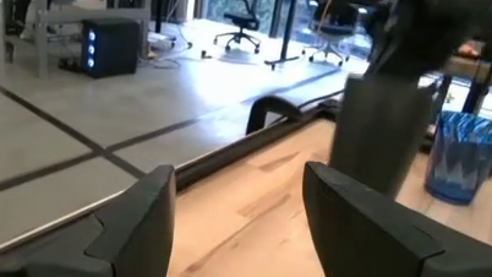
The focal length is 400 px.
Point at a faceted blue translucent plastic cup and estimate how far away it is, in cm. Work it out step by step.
Pixel: (473, 137)
Opposite edges: (452, 202), (478, 118)
Size in pixels = sqrt((478 - 452)**2 + (202 - 118)**2) = 88 px
Physical size ~ 13.0 cm
Distance = focal length * physical size / size in pixels = 400 * 13.0 / 88 = 59.1 cm
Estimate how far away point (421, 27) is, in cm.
33.4
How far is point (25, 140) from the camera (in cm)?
228.9
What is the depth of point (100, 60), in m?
3.393
